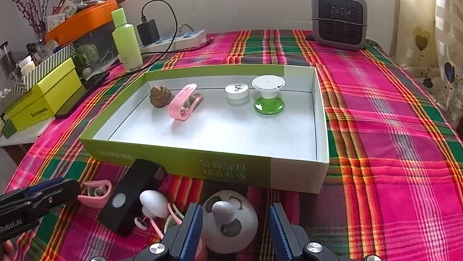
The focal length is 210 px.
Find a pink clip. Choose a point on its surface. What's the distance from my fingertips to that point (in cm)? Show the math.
Where the fingertips would meet: pixel (234, 213), depth ≈ 12.9 cm
Pink clip: pixel (185, 102), depth ≈ 22.5 cm
Ahead = object depth − fingertip depth = 22.5 − 12.9 = 9.6 cm
Right of the fingertips ≈ -5.5 cm
Down from the fingertips ≈ -9.9 cm
Straight-line distance = √(ahead² + right² + down²) = √(9.6² + (-5.5)² + (-9.9)²) = 14.8 cm
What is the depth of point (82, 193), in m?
0.175
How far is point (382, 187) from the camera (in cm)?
13.5
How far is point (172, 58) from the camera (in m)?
0.394
